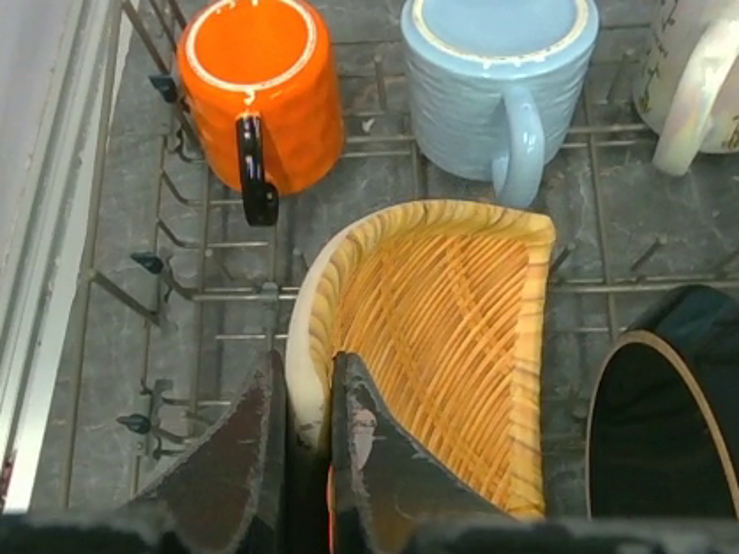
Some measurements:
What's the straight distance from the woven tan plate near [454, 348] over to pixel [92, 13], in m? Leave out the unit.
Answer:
0.46
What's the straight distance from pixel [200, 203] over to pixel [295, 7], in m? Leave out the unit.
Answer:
0.15
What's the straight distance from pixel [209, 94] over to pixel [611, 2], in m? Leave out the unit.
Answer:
0.31
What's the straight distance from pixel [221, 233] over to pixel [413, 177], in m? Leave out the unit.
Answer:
0.13
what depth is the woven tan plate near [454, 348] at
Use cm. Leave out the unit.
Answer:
28
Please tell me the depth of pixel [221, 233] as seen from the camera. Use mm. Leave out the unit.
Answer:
505
